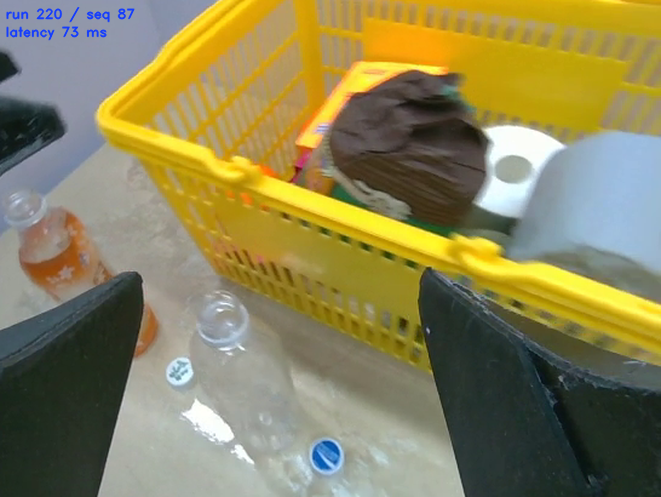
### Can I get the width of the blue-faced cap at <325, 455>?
1.1 inches

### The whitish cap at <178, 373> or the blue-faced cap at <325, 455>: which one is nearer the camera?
The blue-faced cap

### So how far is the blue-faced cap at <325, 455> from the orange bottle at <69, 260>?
10.4 inches

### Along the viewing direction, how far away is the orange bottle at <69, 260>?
14.7 inches

